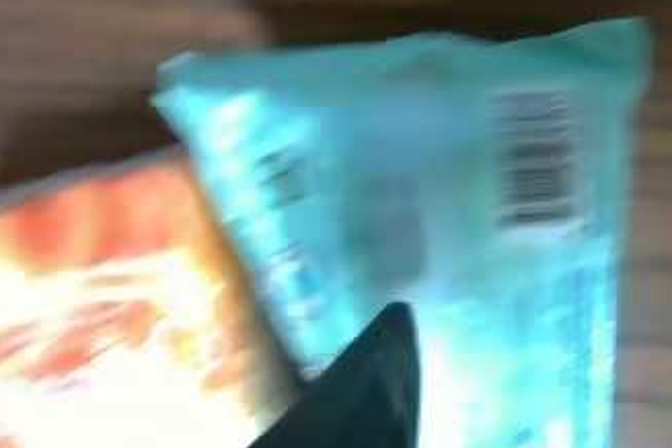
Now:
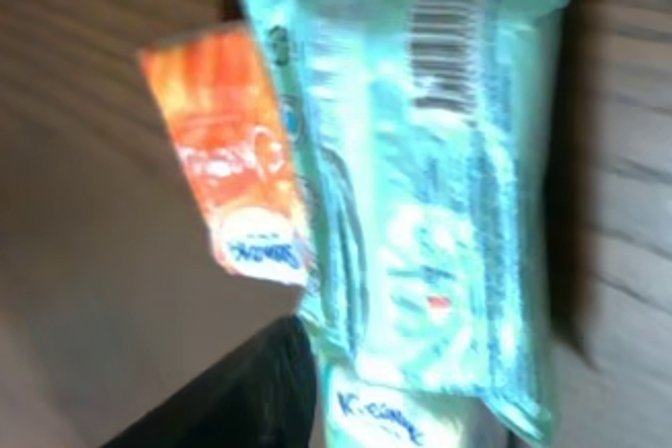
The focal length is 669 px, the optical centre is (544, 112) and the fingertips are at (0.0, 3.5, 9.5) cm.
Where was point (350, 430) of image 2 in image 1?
out of view
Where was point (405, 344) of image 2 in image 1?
out of view
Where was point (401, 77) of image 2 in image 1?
[484, 194]
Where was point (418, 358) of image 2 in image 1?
out of view
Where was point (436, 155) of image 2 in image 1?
[528, 282]
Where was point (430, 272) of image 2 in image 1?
[511, 437]
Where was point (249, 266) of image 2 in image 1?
out of view
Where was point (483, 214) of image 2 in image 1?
[575, 342]
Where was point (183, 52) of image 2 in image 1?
[18, 220]
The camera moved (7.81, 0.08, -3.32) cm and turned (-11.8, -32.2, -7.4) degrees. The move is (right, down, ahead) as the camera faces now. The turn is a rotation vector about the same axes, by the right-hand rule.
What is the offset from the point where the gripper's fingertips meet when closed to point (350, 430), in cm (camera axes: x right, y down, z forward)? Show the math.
Same point in image 1: out of view, so can't triangulate
Depth: about 19.0 cm
Right of the camera = (x - centre x) * depth / focal length = (350 - 544) * 19.0 / 669 = -5.5 cm
Down from the camera = (y - centre y) * depth / focal length = (430 - 112) * 19.0 / 669 = 9.0 cm
Offset = (right, down, depth) - fingertips = (-5.5, 9.0, 19.0) - (0.0, 3.5, 9.5) = (-5.5, 5.5, 9.5) cm
Would closing now pinch that exact spot? no
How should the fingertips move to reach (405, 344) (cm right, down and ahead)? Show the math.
Same point in image 1: out of view, so can't triangulate
Depth: about 15.5 cm
Right of the camera = (x - centre x) * depth / focal length = (405 - 544) * 15.5 / 669 = -3.2 cm
Down from the camera = (y - centre y) * depth / focal length = (344 - 112) * 15.5 / 669 = 5.4 cm
Offset = (right, down, depth) - fingertips = (-3.2, 5.4, 15.5) - (0.0, 3.5, 9.5) = (-3.2, 1.9, 6.0) cm
Would closing now pinch that exact spot? no
